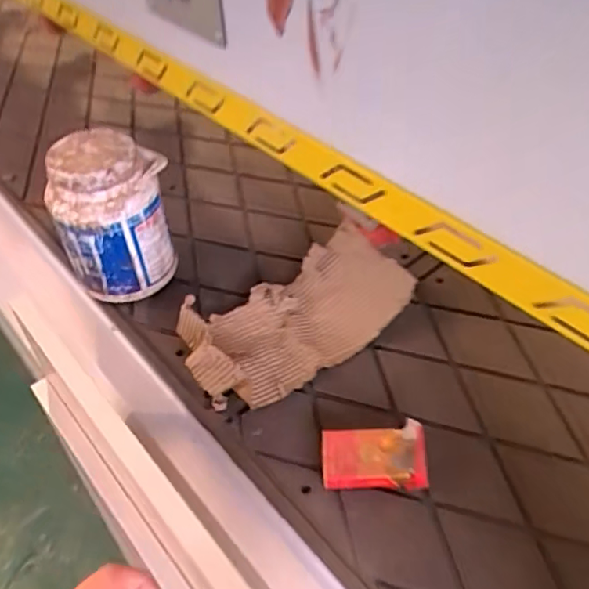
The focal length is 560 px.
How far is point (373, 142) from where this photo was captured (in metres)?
0.684

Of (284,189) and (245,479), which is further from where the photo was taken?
(284,189)

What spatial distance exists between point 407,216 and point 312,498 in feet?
0.995

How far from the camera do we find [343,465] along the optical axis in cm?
58.7

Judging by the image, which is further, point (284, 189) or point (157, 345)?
point (284, 189)

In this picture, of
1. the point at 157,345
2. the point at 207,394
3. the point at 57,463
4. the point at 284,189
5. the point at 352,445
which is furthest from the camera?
the point at 57,463

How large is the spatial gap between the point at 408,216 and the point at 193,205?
1.627 ft

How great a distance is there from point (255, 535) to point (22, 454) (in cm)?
112.8

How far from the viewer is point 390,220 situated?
20.22 inches

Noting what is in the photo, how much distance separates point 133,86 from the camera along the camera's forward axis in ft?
3.513

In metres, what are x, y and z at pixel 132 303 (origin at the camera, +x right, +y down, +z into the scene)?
(-0.217, 0.012, 0.749)

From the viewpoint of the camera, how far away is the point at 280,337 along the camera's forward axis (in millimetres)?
708

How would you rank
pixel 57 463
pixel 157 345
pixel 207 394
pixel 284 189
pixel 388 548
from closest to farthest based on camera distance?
pixel 388 548 < pixel 207 394 < pixel 157 345 < pixel 284 189 < pixel 57 463

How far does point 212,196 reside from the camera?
35.68 inches

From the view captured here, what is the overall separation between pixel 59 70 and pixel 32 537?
1121 millimetres

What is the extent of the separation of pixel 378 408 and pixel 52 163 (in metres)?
0.469

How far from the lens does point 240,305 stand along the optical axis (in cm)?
73.3

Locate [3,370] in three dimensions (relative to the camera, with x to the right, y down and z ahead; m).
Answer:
(-0.855, 0.222, 1.639)

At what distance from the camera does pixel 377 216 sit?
52.7cm

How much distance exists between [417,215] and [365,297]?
24.2cm

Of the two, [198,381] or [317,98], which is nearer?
[317,98]

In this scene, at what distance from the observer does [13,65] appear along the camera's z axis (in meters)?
1.179

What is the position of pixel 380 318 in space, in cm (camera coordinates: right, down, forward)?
(10.8, 3.0, 70.3)
